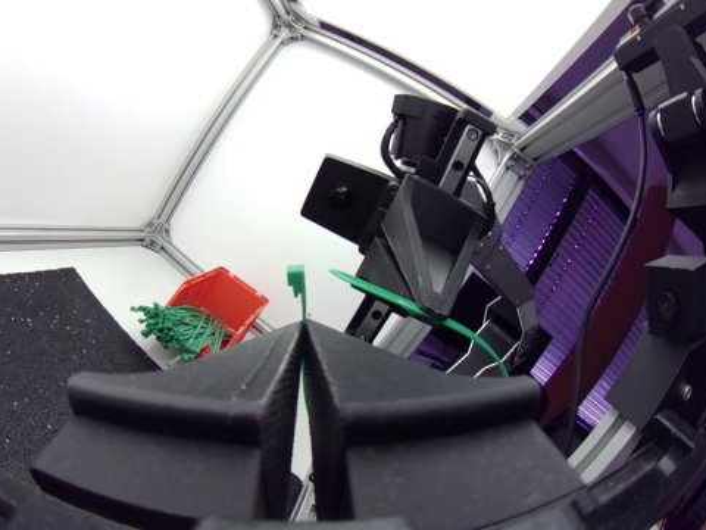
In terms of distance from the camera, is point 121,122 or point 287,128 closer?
point 121,122

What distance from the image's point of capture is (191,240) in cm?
87.0

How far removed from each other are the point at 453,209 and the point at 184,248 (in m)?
0.890

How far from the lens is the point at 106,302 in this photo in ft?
1.678

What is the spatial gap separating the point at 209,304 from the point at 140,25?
63.9 centimetres

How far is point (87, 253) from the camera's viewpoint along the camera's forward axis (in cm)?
57.8

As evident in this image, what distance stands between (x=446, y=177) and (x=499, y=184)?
668 mm

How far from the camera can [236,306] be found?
0.739 m

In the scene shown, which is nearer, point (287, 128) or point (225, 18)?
point (225, 18)

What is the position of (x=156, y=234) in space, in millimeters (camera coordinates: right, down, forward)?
(-560, -81, 836)

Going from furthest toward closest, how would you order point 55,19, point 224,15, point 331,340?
point 224,15, point 55,19, point 331,340

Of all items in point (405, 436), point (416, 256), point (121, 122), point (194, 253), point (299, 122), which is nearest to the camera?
point (405, 436)

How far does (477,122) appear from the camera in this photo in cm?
16.0

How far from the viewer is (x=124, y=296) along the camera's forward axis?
0.571m

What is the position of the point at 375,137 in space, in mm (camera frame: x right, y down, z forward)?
(64, -316, 794)

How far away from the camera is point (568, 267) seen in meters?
2.385

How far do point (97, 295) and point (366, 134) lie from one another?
2.363 feet

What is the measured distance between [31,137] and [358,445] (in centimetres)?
67.6

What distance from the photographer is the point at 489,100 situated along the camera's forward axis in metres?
0.659

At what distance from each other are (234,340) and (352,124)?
23.11 inches

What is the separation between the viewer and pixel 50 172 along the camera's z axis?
16.97 inches

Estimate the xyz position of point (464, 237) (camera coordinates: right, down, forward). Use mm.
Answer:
(57, -13, 163)
